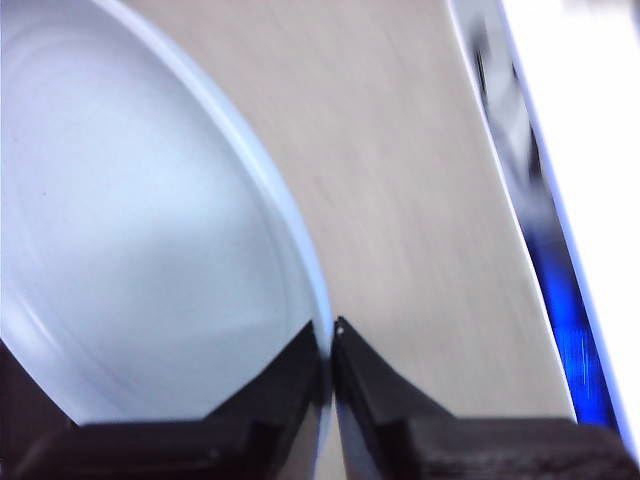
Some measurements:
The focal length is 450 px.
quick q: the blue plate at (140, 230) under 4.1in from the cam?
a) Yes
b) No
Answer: b) No
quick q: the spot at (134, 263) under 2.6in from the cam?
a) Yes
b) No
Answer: b) No
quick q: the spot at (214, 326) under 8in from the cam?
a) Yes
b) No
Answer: a) Yes
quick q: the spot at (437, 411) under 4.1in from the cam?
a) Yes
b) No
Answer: a) Yes
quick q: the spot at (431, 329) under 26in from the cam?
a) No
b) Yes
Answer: b) Yes
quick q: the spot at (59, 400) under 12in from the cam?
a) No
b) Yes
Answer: b) Yes
